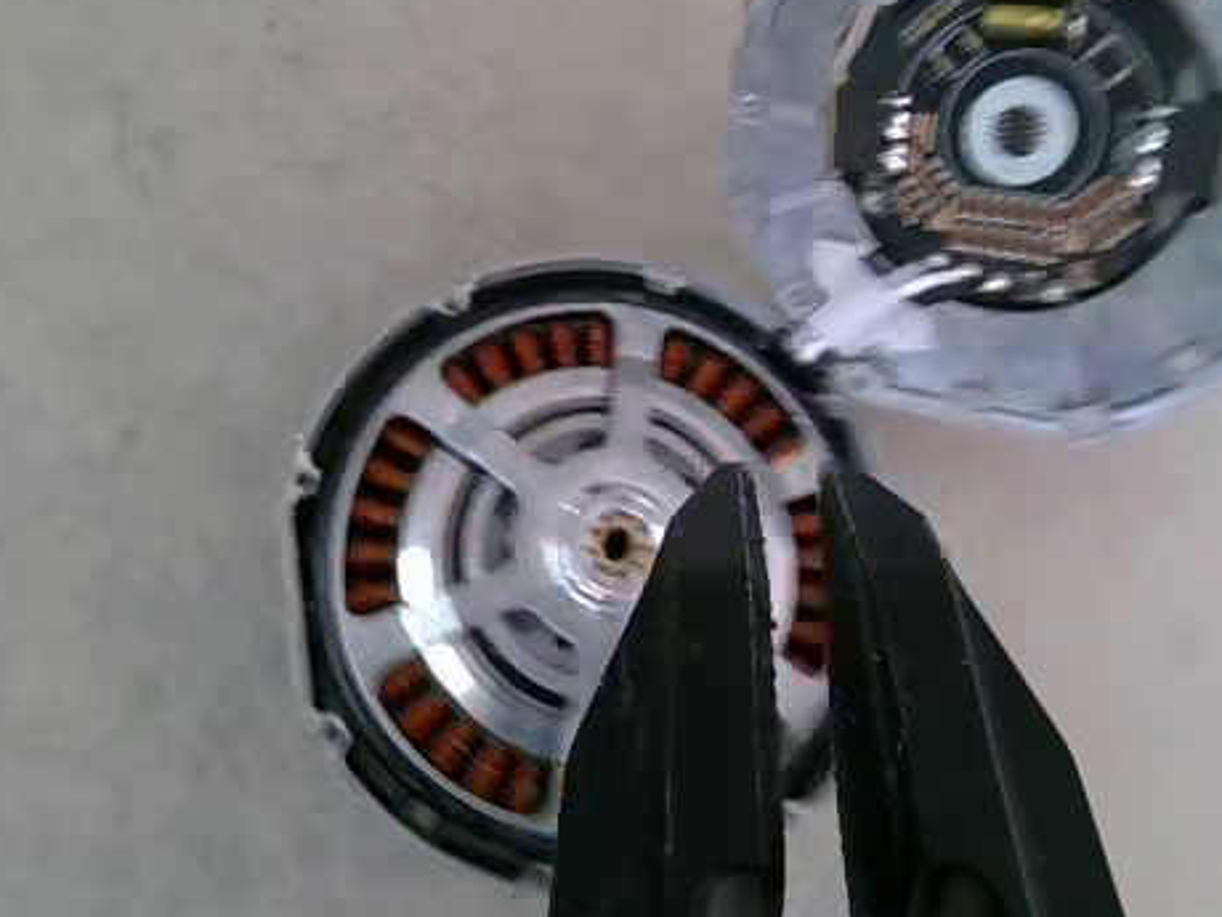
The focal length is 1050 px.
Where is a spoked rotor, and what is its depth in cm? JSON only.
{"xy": [535, 503], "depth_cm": 12.5}
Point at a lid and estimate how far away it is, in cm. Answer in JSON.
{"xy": [1055, 147], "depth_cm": 12.5}
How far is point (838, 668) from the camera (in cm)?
8.3
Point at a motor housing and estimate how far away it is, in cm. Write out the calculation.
Pixel: (330, 599)
Opposite edges: (539, 868), (590, 258)
Size in the image = √((590 - 539)² + (868 - 258)²) = 612 px
Physical size ≈ 6.9 cm
Depth = focal length × physical size / size in the image = 1050 × 6.9 / 612 = 11.8 cm
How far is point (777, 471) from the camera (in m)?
0.126
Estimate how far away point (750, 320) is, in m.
0.131
